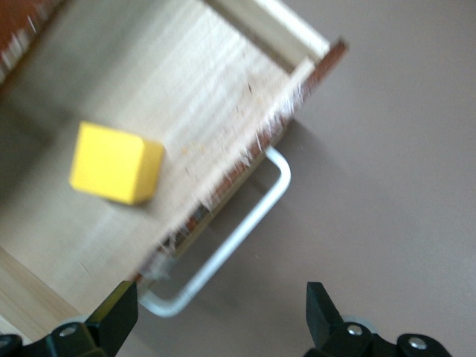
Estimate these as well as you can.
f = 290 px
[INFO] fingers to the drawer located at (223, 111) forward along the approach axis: 10 centimeters
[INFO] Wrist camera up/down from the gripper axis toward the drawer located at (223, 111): up
